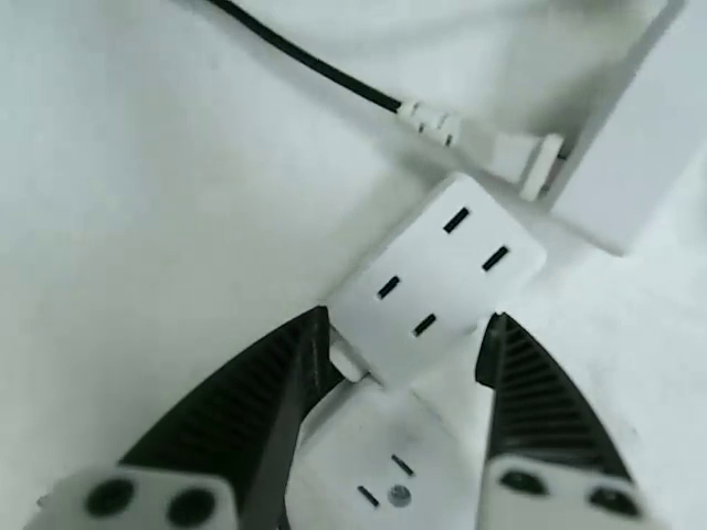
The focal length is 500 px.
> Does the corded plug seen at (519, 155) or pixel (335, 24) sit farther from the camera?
Pixel (335, 24)
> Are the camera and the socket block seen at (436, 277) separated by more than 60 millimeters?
Yes
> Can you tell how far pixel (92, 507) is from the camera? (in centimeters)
About 7.0 centimeters
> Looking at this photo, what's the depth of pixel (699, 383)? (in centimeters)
About 12.7 centimeters
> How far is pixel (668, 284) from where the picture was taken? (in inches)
About 5.0 inches
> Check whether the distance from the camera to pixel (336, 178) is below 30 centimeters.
Yes
